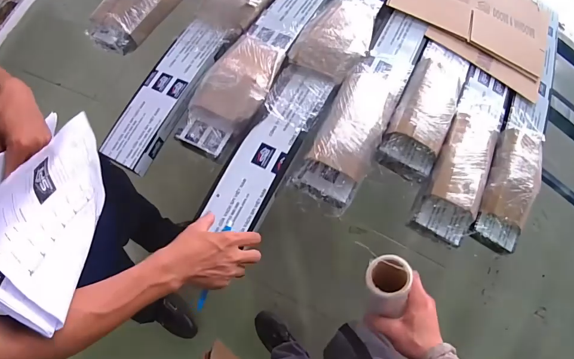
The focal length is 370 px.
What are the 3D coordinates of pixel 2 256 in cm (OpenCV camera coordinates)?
(-30.8, 6.9, 30.2)

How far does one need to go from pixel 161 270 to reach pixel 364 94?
0.47 m

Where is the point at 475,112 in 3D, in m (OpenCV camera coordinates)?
(0.390, -0.152, 0.688)

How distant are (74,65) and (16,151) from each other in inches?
76.83

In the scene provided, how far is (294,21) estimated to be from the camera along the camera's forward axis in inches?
29.77

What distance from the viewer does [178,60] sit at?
734 mm

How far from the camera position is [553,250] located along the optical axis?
1.47 m

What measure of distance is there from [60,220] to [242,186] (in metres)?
0.32

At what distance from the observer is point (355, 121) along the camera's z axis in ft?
2.10

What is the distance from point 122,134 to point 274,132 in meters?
0.31

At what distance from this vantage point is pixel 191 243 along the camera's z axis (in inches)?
19.08

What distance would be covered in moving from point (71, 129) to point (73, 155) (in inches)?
1.54

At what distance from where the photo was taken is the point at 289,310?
4.747 feet

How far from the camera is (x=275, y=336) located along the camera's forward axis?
1362 millimetres

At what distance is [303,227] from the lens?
149.8 cm

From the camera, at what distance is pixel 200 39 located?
74.8 cm

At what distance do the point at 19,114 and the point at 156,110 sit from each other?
351mm

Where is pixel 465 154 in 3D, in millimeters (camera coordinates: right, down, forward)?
(334, -58, 634)
